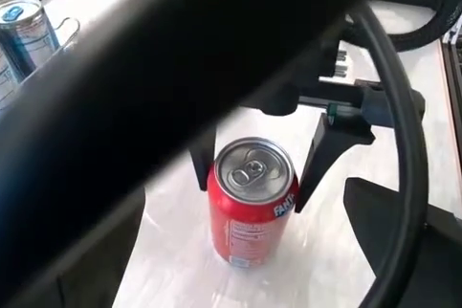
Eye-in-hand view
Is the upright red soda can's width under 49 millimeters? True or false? false
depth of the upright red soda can 205 millimeters
